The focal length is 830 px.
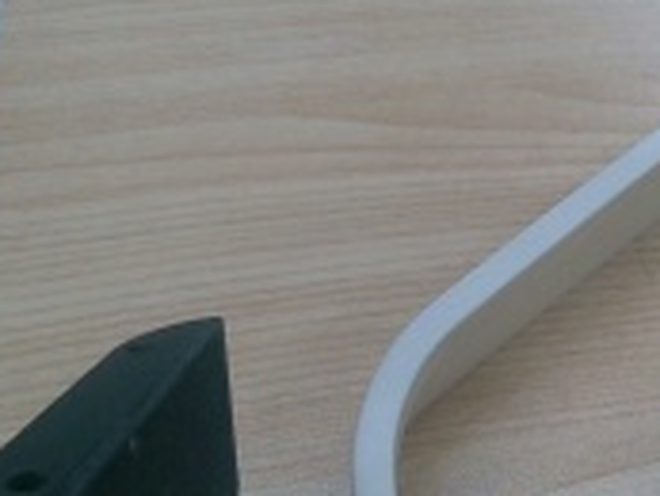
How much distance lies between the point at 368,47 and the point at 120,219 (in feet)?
0.26

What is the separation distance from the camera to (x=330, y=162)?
203mm

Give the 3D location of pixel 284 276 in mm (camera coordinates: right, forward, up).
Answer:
(-9, 184, -6)

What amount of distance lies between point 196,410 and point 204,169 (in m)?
0.12

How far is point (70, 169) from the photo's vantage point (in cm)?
21.0

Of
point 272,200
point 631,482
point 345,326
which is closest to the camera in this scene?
point 631,482

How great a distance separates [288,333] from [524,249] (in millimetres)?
57

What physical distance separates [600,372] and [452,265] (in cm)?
4.0

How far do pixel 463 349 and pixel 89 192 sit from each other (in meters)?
0.10

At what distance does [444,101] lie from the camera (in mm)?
213

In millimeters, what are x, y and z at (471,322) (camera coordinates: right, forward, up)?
(24, 136, -12)

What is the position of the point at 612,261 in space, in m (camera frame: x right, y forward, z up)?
(0.062, 0.177, -0.003)

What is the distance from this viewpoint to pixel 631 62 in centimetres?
21.6

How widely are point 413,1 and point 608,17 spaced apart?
0.06m

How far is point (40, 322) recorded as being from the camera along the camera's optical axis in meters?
0.18

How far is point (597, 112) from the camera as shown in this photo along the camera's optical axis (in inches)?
8.10

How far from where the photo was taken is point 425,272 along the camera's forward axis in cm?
18.0

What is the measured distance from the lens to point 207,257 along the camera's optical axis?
189mm

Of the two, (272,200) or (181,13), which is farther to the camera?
(181,13)

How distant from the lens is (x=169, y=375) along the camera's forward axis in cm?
8.5

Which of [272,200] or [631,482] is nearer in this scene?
[631,482]

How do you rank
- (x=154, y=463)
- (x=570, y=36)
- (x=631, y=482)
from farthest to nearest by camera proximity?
(x=570, y=36) → (x=631, y=482) → (x=154, y=463)

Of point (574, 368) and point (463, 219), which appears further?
point (463, 219)
